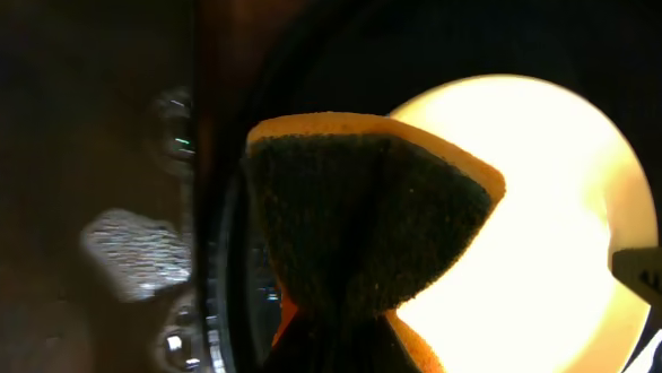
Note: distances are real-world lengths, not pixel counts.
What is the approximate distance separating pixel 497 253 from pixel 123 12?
20.3 centimetres

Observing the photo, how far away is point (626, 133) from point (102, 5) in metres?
0.263

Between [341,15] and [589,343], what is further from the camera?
[589,343]

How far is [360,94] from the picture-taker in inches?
6.47

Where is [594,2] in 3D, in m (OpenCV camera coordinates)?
(0.135, -0.094, 0.181)

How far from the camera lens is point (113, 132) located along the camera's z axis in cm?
14.7

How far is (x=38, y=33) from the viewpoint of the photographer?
13.9 centimetres

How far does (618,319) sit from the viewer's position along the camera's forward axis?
202mm

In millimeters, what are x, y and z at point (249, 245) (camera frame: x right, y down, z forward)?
(-35, 25, 159)

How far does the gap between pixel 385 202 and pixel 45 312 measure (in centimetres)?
15.5

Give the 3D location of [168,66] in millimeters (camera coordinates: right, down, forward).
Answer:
(-65, -49, 148)

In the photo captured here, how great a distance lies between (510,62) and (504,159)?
0.157 ft

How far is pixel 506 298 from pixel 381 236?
15.5 centimetres

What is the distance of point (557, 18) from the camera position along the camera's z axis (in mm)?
178

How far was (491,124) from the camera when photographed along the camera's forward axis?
0.181m

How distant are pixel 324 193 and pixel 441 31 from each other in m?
0.128

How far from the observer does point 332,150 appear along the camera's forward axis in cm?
7.5

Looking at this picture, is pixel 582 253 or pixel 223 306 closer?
pixel 223 306

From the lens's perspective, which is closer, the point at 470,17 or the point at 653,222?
the point at 470,17

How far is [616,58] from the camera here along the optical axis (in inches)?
7.47

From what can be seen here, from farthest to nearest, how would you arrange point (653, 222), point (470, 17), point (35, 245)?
point (653, 222) > point (470, 17) > point (35, 245)

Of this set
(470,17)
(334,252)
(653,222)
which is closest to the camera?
(334,252)

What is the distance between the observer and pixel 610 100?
0.193 meters
